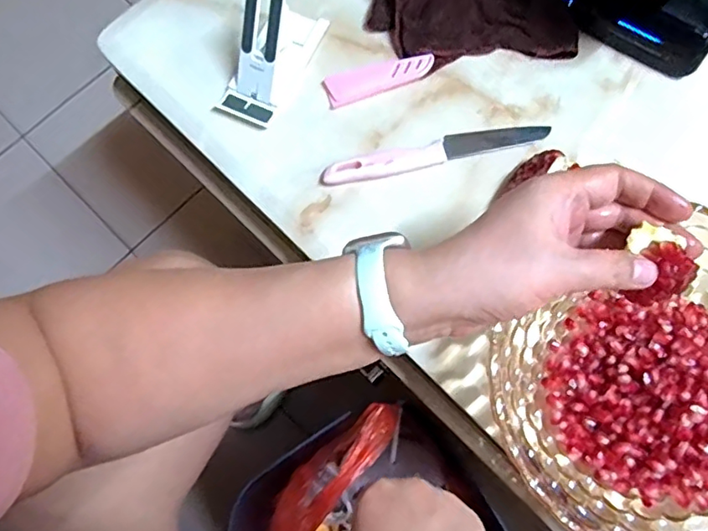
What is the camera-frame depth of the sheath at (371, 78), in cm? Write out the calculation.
Opposite edges: (326, 94), (434, 58)
Actual size parallel to the image plane ≈ 10.0 cm
Apparent size = √((434 − 326)² + (94 − 58)²) = 114 px
Focal length ≈ 570 px
Depth = focal length × actual size ÷ apparent size = 570 × 10.0 ÷ 114 = 50.0 cm
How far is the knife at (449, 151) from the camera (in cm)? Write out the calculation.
Opposite edges: (320, 180), (550, 127)
Actual size parallel to the image plane ≈ 19.8 cm
Apparent size = √((550 − 320)² + (180 − 127)²) = 236 px
Depth = focal length × actual size ÷ apparent size = 570 × 19.8 ÷ 236 = 47.8 cm
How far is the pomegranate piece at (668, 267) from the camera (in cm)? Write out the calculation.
Opposite edges: (646, 222), (646, 306)
Actual size parallel to the image plane ≈ 4.7 cm
Apparent size = 306 − 222 = 84 px
Depth = focal length × actual size ÷ apparent size = 570 × 4.7 ÷ 84 = 31.9 cm
